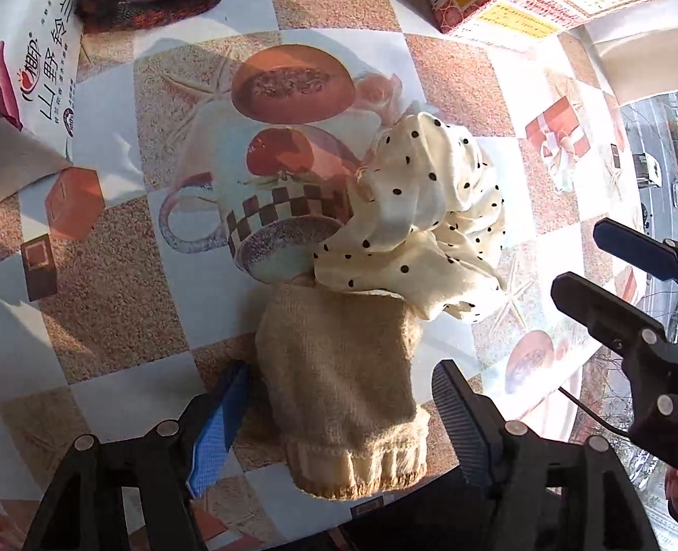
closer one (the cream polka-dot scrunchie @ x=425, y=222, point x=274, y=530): the cream polka-dot scrunchie @ x=425, y=222
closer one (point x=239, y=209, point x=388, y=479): point x=388, y=479
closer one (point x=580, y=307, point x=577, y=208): point x=580, y=307
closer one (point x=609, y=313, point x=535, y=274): point x=609, y=313
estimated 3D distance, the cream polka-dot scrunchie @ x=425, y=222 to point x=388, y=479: 89 mm
